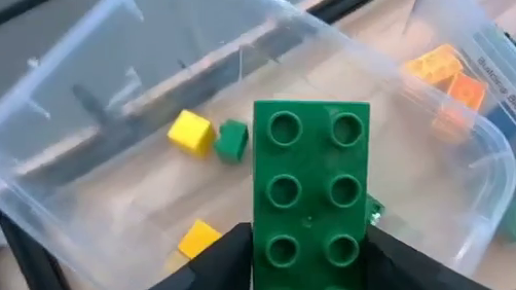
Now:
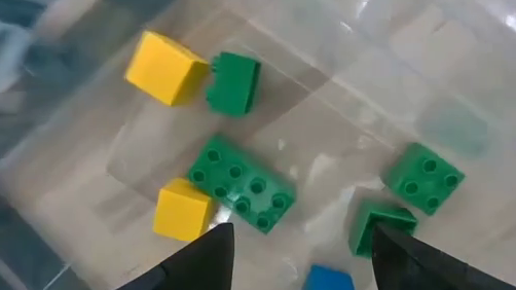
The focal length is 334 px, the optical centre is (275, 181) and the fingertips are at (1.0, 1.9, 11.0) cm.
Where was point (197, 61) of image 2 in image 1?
[211, 124]
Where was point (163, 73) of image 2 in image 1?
[191, 129]
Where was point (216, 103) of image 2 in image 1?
[219, 149]
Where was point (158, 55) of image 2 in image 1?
[191, 119]
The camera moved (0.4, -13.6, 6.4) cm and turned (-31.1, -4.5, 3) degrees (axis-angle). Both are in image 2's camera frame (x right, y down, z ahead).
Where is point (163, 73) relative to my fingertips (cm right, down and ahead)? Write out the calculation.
Match in image 1: (191, 129)
Lens distortion: small
Without the rotation = (191, 129) rotated by (31.1, 4.5, -3) degrees = (191, -89)
Parallax in y = -89 - 73 = -162 px
Pixels from centre = -89 - 181 = -270 px
Depth = (focal length * move down - pixels from centre * move ahead) / parallax = (334 * (-13.6) - (-270) * 6.4) / (-162) = (-4542.4 - (-1728)) / (-162) = -2814.4 / (-162) = 17.4 cm
Right of the camera = (x - centre x) * depth / focal length = (163 - 275) * 17.4 / 334 = -5.8 cm
Down from the camera = (y - centre y) * depth / focal length = (73 - 181) * 17.4 / 334 = -5.6 cm
Offset = (right, down, depth) - fingertips = (-5.8, -5.6, 17.4) - (1.0, 1.9, 11.0) = (-6.8, -7.5, 6.4) cm
Between the fingers? no
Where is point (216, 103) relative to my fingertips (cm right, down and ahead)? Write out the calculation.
Match in image 1: (219, 149)
Lens distortion: small
Without the rotation = (219, 149) rotated by (31.1, 4.5, -3) degrees = (229, -62)
Parallax in y = -62 - 103 = -165 px
Pixels from centre = -62 - 181 = -243 px
Depth = (focal length * move down - pixels from centre * move ahead) / parallax = (334 * (-13.6) - (-243) * 6.4) / (-165) = (-4542.4 - (-1555.2)) / (-165) = -2987.2 / (-165) = 18.1 cm
Right of the camera = (x - centre x) * depth / focal length = (216 - 275) * 18.1 / 334 = -3.2 cm
Down from the camera = (y - centre y) * depth / focal length = (103 - 181) * 18.1 / 334 = -4.2 cm
Offset = (right, down, depth) - fingertips = (-3.2, -4.2, 18.1) - (1.0, 1.9, 11.0) = (-4.2, -6.1, 7.1) cm
Between the fingers? no
